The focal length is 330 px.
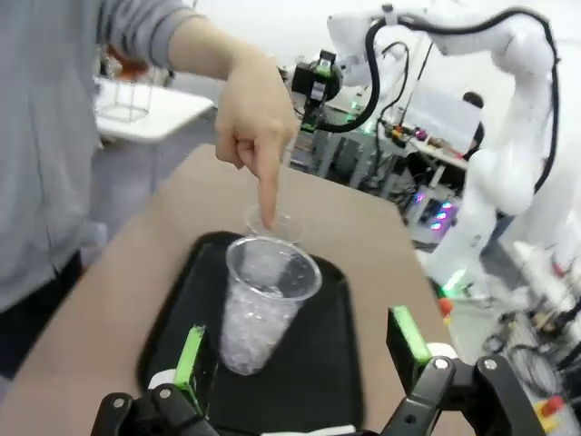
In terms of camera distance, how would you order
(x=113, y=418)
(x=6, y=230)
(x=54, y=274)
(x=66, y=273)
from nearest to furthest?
(x=113, y=418) → (x=6, y=230) → (x=54, y=274) → (x=66, y=273)

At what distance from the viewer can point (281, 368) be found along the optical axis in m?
0.383

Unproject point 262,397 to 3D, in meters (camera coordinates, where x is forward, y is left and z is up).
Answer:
(0.341, 0.033, -0.200)

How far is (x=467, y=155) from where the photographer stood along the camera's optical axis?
2.622 m

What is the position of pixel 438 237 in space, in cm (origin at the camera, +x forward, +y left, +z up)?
(286.8, -138.1, -13.0)

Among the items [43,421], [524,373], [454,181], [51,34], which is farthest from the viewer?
[454,181]

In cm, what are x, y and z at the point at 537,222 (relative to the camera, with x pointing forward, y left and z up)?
(244.1, -228.2, 0.6)

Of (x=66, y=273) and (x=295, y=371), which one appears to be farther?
(x=66, y=273)

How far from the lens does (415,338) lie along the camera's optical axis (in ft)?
0.364

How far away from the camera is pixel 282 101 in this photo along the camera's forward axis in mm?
319

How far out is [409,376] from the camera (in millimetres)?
104

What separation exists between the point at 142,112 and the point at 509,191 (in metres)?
1.077

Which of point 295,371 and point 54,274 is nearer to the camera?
point 295,371

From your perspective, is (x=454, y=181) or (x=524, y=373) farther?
(x=454, y=181)

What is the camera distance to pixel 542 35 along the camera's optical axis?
478 mm

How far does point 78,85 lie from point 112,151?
8.267ft

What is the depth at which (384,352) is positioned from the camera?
17.69 inches

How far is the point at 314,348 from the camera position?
1.394 feet

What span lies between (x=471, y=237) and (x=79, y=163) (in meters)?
0.867

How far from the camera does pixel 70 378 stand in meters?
0.275

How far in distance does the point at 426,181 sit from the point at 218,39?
2.653m

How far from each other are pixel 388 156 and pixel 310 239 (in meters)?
2.180

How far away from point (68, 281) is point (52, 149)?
28.1 cm
